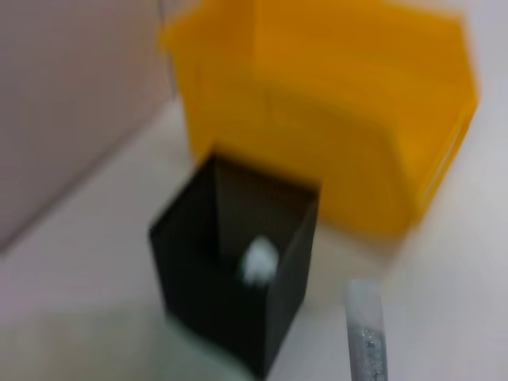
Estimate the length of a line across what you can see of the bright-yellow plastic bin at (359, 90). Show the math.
Physical span ≈ 22.5 cm
Edge pixels: (186, 118), (470, 118)
Apparent span = 470 − 186 = 284 px
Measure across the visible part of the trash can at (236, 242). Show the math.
Physical span ≈ 10.9 cm
Edge pixels: (194, 332), (268, 175)
Apparent span = √((268 − 194)² + (332 − 175)²) = 174 px
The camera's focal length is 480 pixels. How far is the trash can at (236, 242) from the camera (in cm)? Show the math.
Distance from the camera = focal length × physical span ÷ apparent span = 480 × 10.9 ÷ 174 = 30.1 cm
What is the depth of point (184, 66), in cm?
36.1
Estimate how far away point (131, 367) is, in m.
0.289
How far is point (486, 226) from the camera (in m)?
0.382
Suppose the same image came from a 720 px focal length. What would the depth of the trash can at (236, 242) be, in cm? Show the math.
Distance from the camera = focal length × physical span ÷ apparent span = 720 × 10.9 ÷ 174 = 45.1 cm
